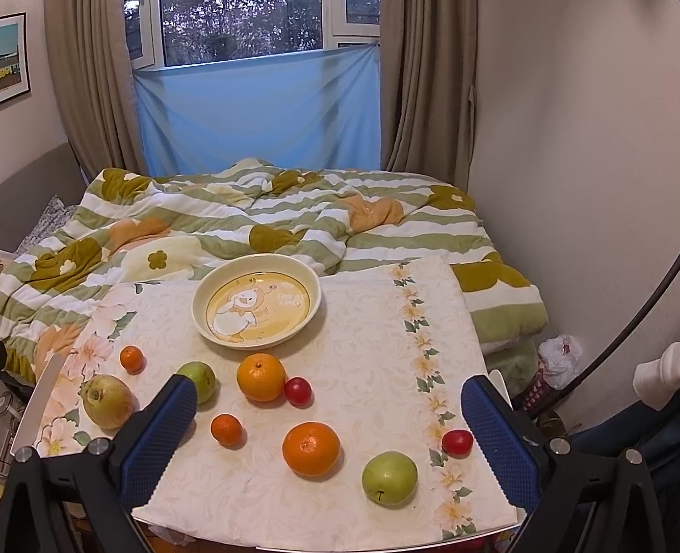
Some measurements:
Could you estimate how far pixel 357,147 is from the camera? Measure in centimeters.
About 159.6 cm.
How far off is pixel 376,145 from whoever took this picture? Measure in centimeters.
About 159.5 cm.
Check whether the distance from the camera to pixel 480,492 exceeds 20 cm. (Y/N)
Y.
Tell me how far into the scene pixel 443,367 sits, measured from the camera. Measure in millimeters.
About 388 mm.
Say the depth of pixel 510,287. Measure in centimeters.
About 63.5 cm.
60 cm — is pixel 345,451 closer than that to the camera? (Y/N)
Y.
